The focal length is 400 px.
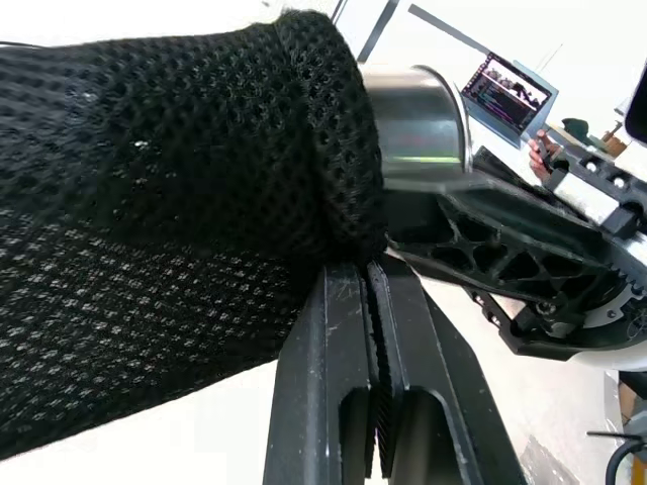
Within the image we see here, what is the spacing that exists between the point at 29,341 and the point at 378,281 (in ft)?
0.248

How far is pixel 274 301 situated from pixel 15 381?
0.058 meters

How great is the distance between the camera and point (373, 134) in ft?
0.263

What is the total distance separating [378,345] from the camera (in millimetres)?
65

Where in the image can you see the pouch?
[152, 232]

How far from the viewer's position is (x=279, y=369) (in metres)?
0.064

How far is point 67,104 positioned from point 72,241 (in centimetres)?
2.7

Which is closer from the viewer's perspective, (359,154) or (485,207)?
(359,154)

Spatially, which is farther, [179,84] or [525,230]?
[525,230]

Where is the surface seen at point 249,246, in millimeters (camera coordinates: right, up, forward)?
(-17, 0, 91)

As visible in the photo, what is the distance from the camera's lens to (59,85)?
0.071 m

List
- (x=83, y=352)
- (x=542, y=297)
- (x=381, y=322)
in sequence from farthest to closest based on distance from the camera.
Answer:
(x=542, y=297) → (x=83, y=352) → (x=381, y=322)

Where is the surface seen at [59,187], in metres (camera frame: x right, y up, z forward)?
(-0.048, 0.010, 0.072)

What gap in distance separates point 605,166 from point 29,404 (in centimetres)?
15.7

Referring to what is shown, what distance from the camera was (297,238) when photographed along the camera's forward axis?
9.0 centimetres

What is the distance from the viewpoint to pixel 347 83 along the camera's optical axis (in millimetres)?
78

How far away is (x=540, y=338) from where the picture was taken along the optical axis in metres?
0.129

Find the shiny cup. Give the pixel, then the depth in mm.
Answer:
(416,122), 102 mm

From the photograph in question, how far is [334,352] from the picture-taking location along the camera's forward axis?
0.061 m
